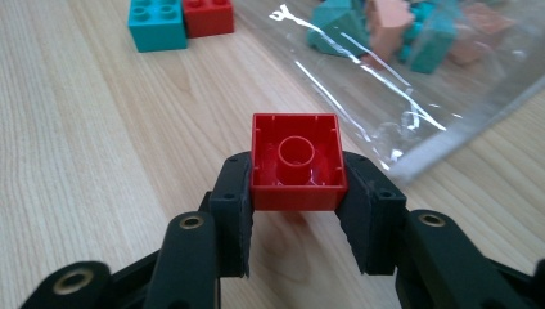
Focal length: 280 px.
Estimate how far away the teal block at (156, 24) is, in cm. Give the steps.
Actual size ≈ 3.2 cm
Edges: (129, 27), (183, 23)
Size in pixels = sqrt((183 - 129)^2 + (27 - 23)^2) = 54 px
Depth = focal length * actual size / size in pixels = 280 * 3.2 / 54 = 16.6 cm
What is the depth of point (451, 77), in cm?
18.3
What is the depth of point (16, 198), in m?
0.12
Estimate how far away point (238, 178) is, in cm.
8.1
